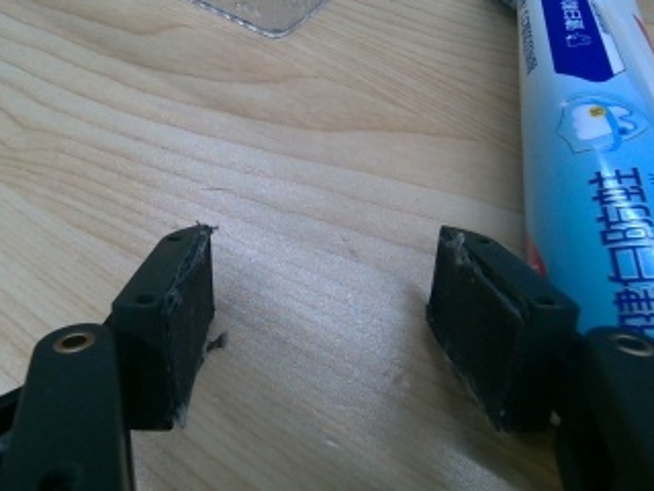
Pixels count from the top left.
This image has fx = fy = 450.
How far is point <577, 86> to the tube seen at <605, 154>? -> Roughly 1.9 cm.
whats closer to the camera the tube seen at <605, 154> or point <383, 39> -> The tube seen at <605, 154>.
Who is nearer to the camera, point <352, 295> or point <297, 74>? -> Point <352, 295>.
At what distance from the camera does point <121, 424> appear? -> Roughly 4.8 cm.
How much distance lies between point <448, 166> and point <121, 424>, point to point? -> Roughly 11.3 cm.
